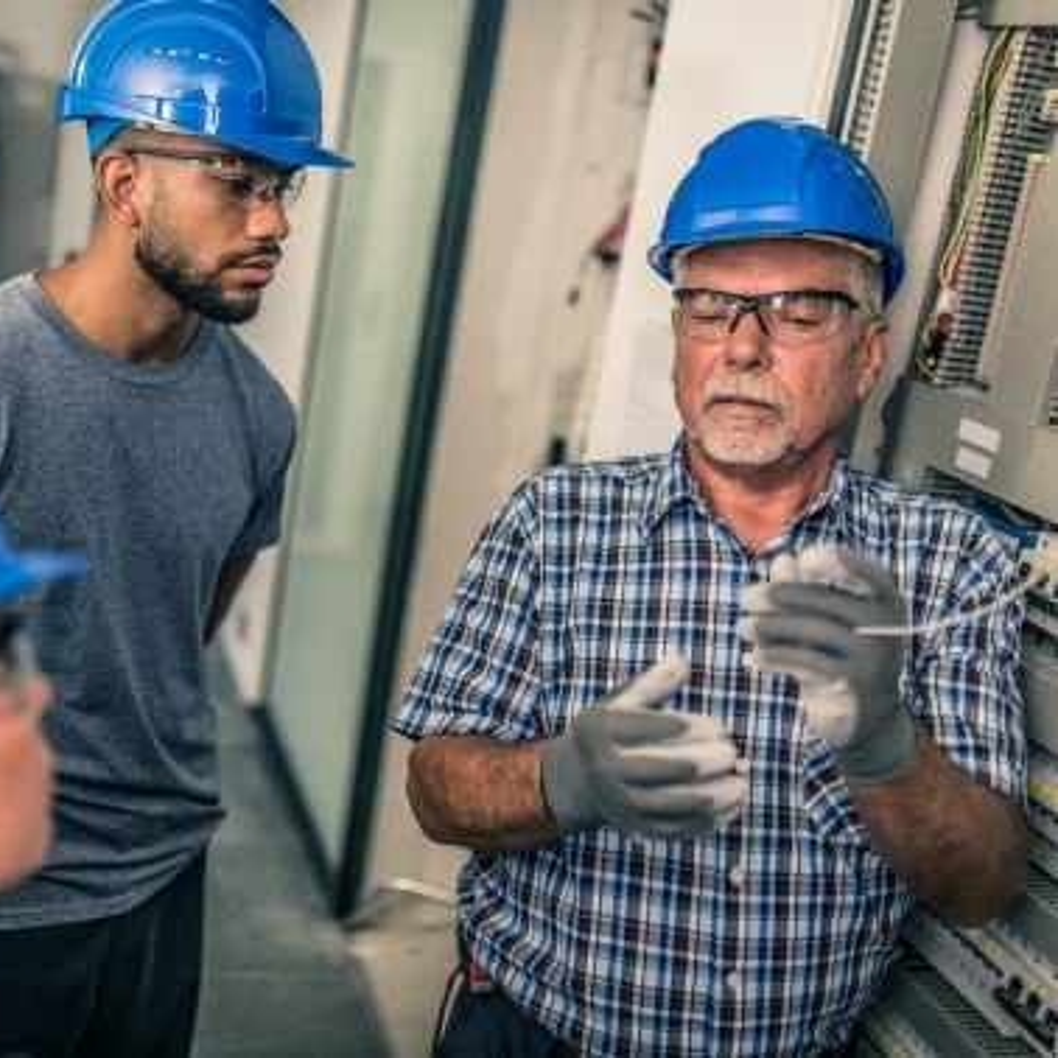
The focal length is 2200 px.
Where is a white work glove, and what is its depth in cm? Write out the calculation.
Location: (838, 653)
Opposite edges: (799, 555), (888, 776)
Size in pixels = sqrt((888 - 799)**2 + (776 - 555)**2) = 238 px
Real size ~ 18.6 cm
Depth = focal length * real size / size in pixels = 2200 * 18.6 / 238 = 171.9 cm
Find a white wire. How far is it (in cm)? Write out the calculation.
Location: (955, 617)
Opposite edges: (857, 633), (1048, 575)
Size in pixels = sqrt((1048 - 857)**2 + (633 - 575)**2) = 200 px
Real size ~ 16.7 cm
Depth = focal length * real size / size in pixels = 2200 * 16.7 / 200 = 183.7 cm
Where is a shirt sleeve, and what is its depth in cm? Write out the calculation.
Location: (972, 661)
Opposite edges: (961, 519), (983, 782)
Size in pixels = sqrt((983 - 961)**2 + (782 - 519)**2) = 264 px
Real size ~ 22.8 cm
Depth = focal length * real size / size in pixels = 2200 * 22.8 / 264 = 190.0 cm
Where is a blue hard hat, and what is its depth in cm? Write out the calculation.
Location: (779, 194)
Opposite edges: (675, 191), (885, 202)
Size in pixels = sqrt((885 - 675)**2 + (202 - 191)**2) = 210 px
Real size ~ 18.8 cm
Depth = focal length * real size / size in pixels = 2200 * 18.8 / 210 = 197.0 cm
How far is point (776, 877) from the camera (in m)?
1.895
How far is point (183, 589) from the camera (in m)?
2.111
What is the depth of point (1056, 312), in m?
1.921
